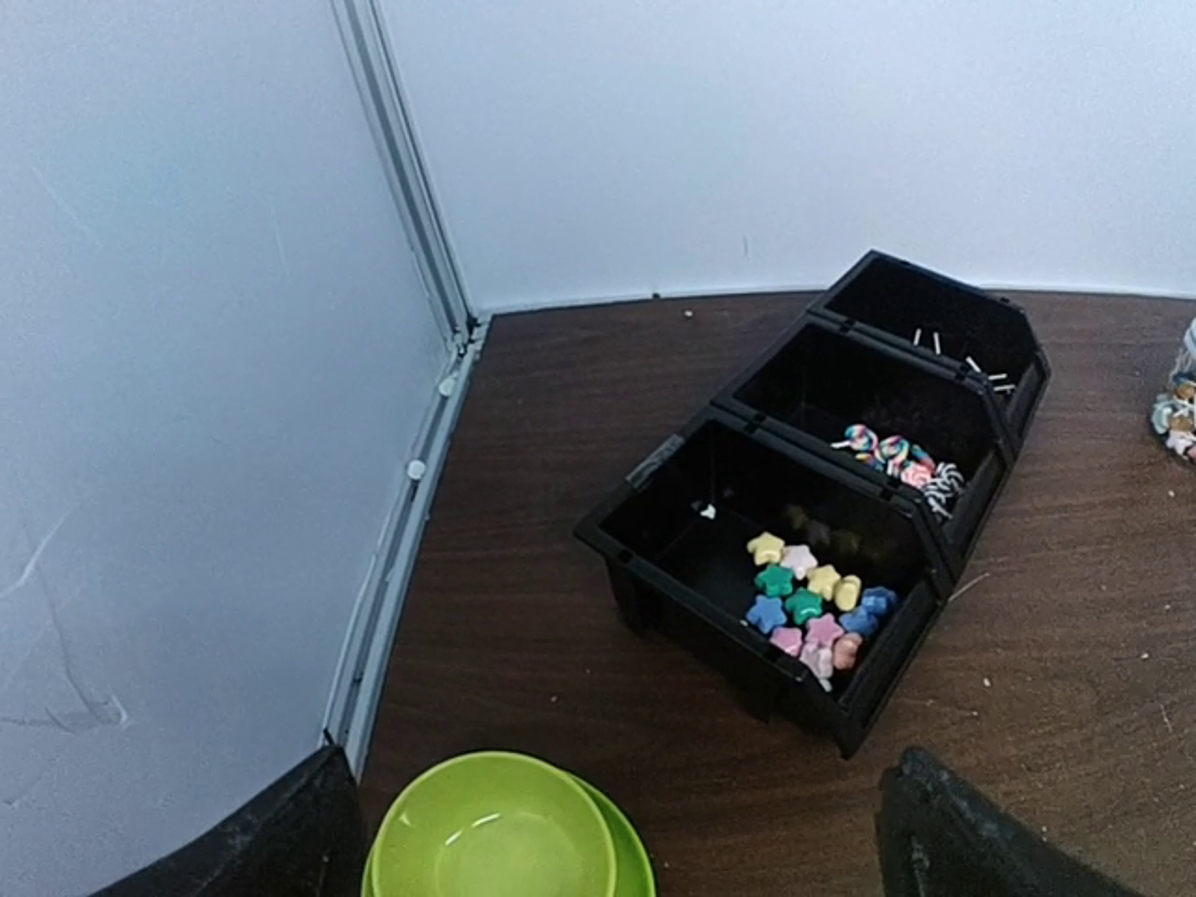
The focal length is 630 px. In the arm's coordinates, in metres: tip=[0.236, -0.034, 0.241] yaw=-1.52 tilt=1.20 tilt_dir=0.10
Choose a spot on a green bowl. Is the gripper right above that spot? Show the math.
Green bowl: at (496, 823)
Spot straight below the gripper: below the picture
Error right in the picture ~ -0.093 m
Error up in the picture ~ 0.042 m
Picture right, in the arm's axes = (cos(yaw), sin(yaw)) = (cos(-1.52), sin(-1.52)) = (0.051, -0.999)
Picture up, in the arm's axes = (-sin(yaw), cos(yaw)) = (0.999, 0.051)
Move = error right * picture right + error up * picture up = -0.093 * (0.051, -0.999) + 0.042 * (0.999, 0.051) = (0.037, 0.095) m
Target = tip + move = (0.236, -0.034) + (0.037, 0.095) = (0.273, 0.061) m
Distance to move = sqrt(0.037**2 + 0.095**2) = 0.102 m
Lined up (within 0.02 m)? 0.102 >= 0.02, so no
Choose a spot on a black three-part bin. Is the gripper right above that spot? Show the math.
Black three-part bin: at (754, 468)
Spot straight below the gripper: below the picture
Error right in the picture ~ 0.059 m
Error up in the picture ~ 0.236 m
Picture right, in the arm's axes = (cos(yaw), sin(yaw)) = (cos(-1.52), sin(-1.52)) = (0.051, -0.999)
Picture up, in the arm's axes = (-sin(yaw), cos(yaw)) = (0.999, 0.051)
Move = error right * picture right + error up * picture up = 0.059 * (0.051, -0.999) + 0.236 * (0.999, 0.051) = (0.239, -0.047) m
Target = tip + move = (0.236, -0.034) + (0.239, -0.047) = (0.475, -0.081) m
Distance to move = sqrt(0.239**2 + (-0.047)**2) = 0.244 m
Lined up (within 0.02 m)? 0.244 >= 0.02, so no
